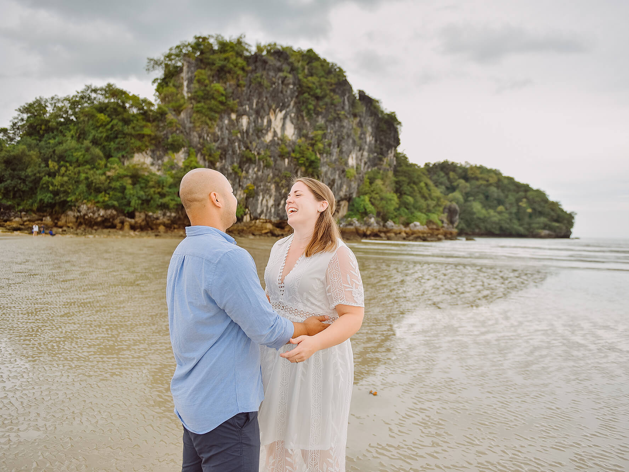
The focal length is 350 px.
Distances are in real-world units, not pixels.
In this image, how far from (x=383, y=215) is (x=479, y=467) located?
4608 centimetres

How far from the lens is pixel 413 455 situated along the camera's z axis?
7.86ft

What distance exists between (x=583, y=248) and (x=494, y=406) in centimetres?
3963

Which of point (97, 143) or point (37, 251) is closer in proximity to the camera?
point (37, 251)

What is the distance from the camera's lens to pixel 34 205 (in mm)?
31126

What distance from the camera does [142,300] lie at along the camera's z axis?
20.8ft

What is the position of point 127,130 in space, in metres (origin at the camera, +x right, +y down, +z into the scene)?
(-17.49, -9.86, 33.47)

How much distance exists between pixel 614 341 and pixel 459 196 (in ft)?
255

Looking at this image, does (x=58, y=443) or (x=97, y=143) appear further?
(x=97, y=143)

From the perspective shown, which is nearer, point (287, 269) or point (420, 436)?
point (287, 269)

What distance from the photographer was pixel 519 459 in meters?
2.38

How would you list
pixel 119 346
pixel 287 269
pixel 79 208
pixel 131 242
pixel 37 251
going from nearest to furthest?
pixel 287 269
pixel 119 346
pixel 37 251
pixel 131 242
pixel 79 208

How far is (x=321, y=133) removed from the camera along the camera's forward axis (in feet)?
132

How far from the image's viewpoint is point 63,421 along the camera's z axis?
259 centimetres

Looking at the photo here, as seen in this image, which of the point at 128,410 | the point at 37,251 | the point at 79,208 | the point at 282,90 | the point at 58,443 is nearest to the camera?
the point at 58,443

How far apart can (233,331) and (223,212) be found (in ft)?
1.44

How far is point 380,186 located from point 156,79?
2968 cm

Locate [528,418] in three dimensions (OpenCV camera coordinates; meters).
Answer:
(1.82, 1.55, 2.93)

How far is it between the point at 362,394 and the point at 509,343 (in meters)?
2.81

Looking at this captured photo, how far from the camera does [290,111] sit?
127ft

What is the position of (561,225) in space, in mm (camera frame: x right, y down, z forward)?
(54749, -2407, 75796)

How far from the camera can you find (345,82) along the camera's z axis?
144 feet

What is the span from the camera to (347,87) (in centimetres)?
4422
